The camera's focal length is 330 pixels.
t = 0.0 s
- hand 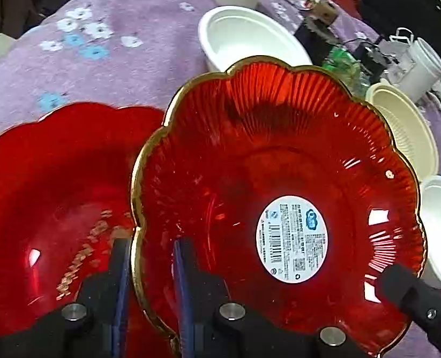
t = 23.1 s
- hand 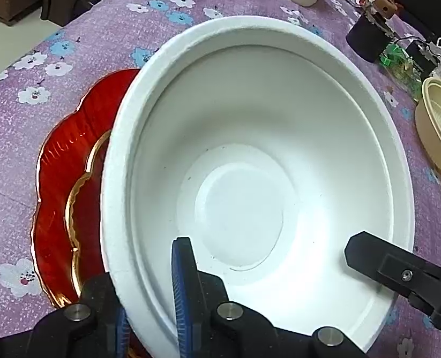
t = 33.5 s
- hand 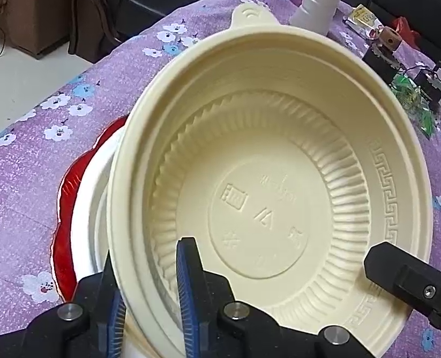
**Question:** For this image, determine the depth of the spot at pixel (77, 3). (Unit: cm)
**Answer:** 118.1 cm

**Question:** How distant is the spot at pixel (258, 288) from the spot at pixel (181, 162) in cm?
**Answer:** 6.7 cm

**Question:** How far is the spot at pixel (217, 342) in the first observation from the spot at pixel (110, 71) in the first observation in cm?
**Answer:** 25.3 cm

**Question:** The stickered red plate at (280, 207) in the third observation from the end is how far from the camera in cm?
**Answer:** 16.5 cm

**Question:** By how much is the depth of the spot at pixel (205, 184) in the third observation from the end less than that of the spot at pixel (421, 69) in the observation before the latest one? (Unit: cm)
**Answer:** 30.6 cm

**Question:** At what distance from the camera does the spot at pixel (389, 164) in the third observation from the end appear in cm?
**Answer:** 17.4 cm

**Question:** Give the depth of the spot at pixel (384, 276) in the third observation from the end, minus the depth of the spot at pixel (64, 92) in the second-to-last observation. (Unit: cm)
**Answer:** -3.7 cm

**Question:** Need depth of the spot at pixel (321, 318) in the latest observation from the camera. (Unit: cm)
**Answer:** 14.3 cm

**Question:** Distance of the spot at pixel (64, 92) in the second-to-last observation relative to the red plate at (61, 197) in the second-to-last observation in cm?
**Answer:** 9.9 cm

